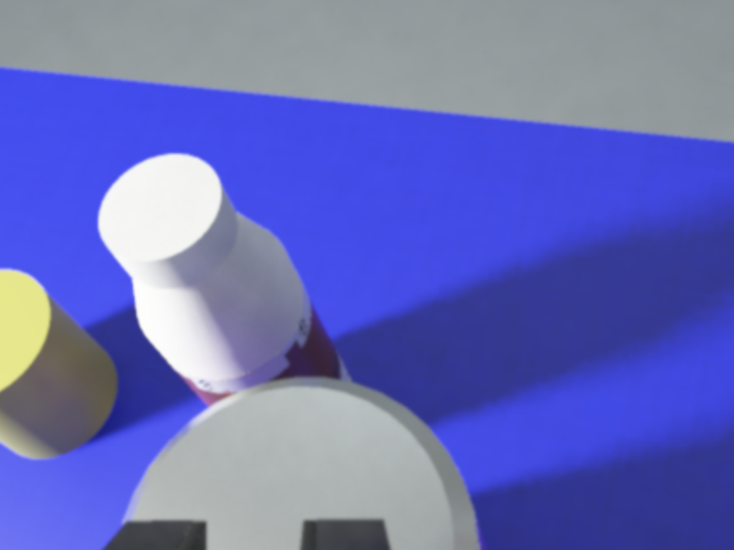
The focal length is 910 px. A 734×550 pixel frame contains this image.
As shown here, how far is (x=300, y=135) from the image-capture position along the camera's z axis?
14.81 inches

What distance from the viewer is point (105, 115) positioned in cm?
40.6

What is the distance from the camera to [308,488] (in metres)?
0.179

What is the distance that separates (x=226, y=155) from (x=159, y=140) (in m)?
0.035

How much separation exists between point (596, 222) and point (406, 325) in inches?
3.03

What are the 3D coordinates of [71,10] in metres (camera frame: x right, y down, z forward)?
(-0.614, -0.549, 1.861)

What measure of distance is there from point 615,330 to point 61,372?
0.601 feet

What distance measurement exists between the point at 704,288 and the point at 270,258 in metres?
0.156

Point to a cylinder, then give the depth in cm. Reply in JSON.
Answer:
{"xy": [15, 365], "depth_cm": 28.1}

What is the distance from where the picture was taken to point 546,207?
334mm

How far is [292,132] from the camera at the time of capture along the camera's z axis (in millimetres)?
378

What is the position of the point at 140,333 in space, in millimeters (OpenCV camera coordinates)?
(-86, 22, 341)

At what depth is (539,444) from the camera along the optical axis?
11.37 inches

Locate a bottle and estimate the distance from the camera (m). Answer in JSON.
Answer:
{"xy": [212, 283], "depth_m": 0.216}

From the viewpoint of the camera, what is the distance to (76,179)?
0.389m

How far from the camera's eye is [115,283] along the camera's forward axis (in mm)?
355

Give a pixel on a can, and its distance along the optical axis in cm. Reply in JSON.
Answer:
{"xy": [295, 476], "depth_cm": 18.1}
